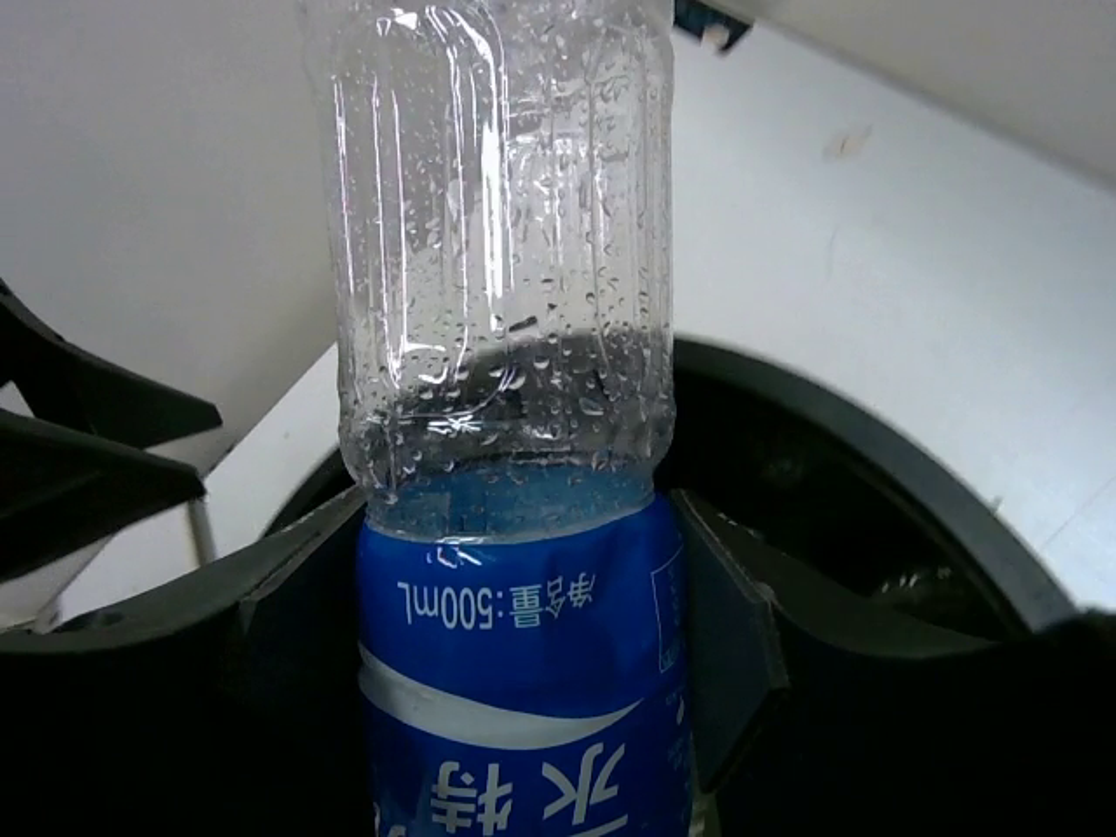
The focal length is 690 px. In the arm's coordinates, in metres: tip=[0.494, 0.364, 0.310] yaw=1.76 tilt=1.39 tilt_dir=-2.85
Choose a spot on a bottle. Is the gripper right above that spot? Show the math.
Bottle: pixel (508, 349)
Where the gripper would land: (529, 504)
Gap right in the picture ≈ 0.025 m (as if seen from straight overhead; perspective puts the point's pixel left of the landing spot)
Gap up in the picture ≈ 0.005 m
Picture right, in the arm's axes = (cos(yaw), sin(yaw)) = (cos(1.76), sin(1.76)) = (-0.188, 0.982)
Picture up, in the arm's axes = (-sin(yaw), cos(yaw)) = (-0.982, -0.188)
Move = gap right × picture right + gap up × picture up = 0.025 × (-0.188, 0.982) + 0.005 × (-0.982, -0.188) = (-0.010, 0.024) m
Target = tip + move = (0.494, 0.364) + (-0.010, 0.024) = (0.484, 0.388) m
Length of the move = √((-0.010)² + 0.024²) = 0.026 m
Lined up (within 0.02 m)? 0.026 ≥ 0.02, so no
